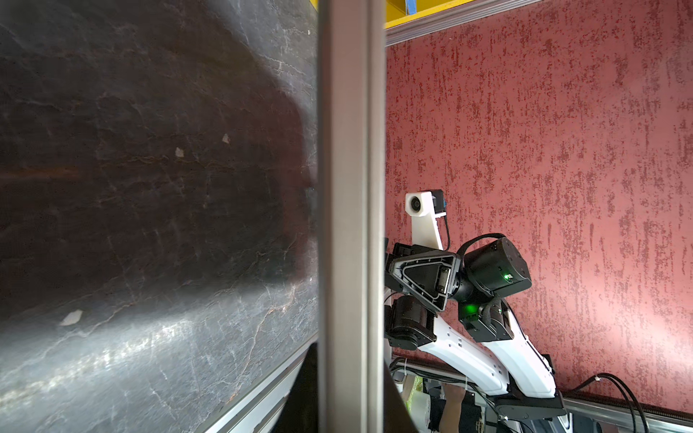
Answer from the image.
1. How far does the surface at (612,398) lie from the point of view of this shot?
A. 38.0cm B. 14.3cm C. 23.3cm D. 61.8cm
D
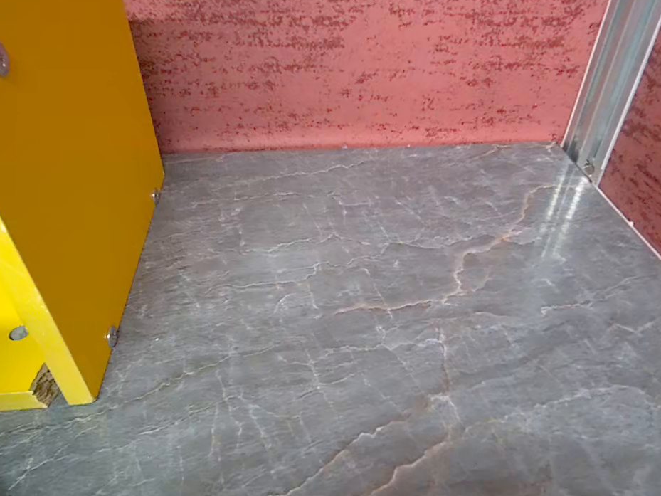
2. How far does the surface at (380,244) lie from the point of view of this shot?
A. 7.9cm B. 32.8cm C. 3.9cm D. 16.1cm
B
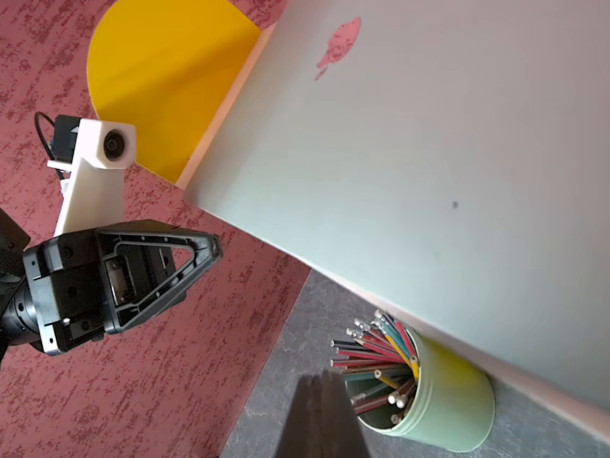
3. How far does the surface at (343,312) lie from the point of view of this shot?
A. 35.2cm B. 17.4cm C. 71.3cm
C
